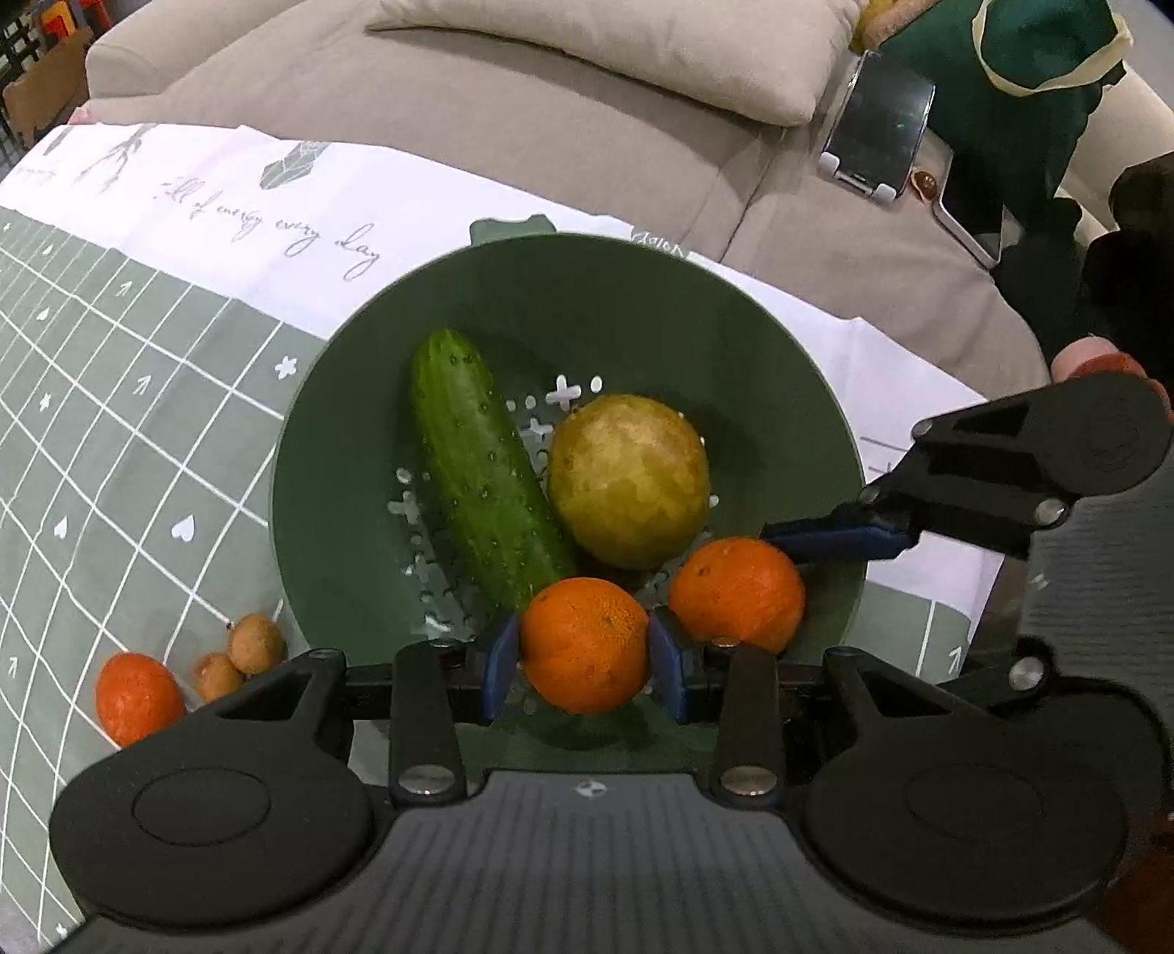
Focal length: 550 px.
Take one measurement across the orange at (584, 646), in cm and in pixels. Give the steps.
Real size ≈ 3.9 cm
Endpoints: (583, 577), (585, 714)
Size in pixels = √((585 - 583)² + (714 - 577)²) = 137 px
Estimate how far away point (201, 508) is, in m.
0.22
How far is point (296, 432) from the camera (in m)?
0.16
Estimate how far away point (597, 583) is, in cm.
15.6
